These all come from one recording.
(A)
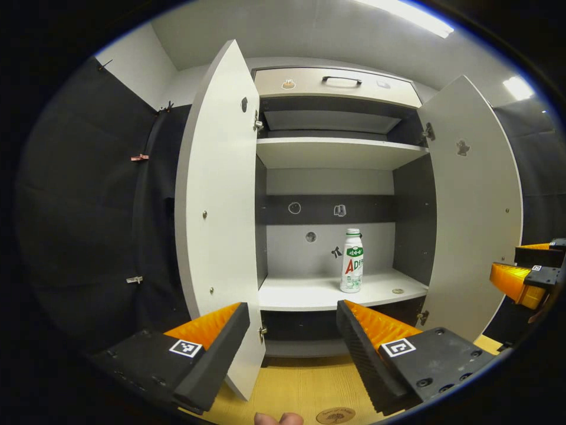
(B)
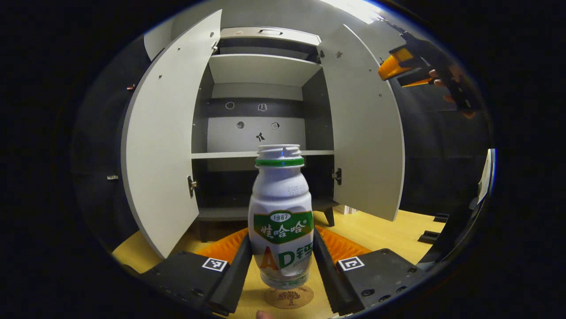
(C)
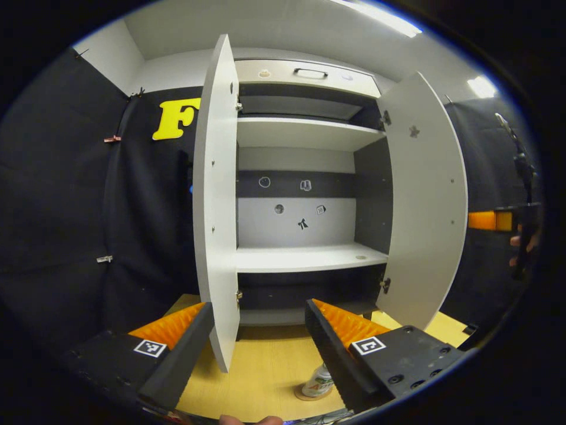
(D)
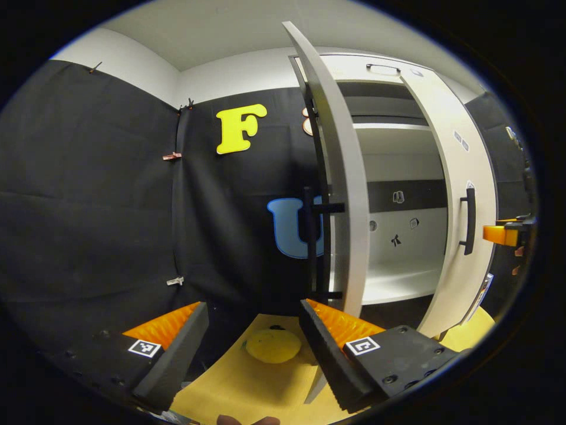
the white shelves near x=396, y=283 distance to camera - 42.1 centimetres
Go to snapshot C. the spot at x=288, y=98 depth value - 57.3 centimetres
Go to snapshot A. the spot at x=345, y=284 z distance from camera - 49.3 centimetres
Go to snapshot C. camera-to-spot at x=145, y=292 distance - 73.9 centimetres
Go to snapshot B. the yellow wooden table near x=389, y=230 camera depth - 37.6 centimetres
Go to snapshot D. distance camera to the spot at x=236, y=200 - 89.3 centimetres
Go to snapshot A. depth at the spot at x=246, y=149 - 36.1 centimetres
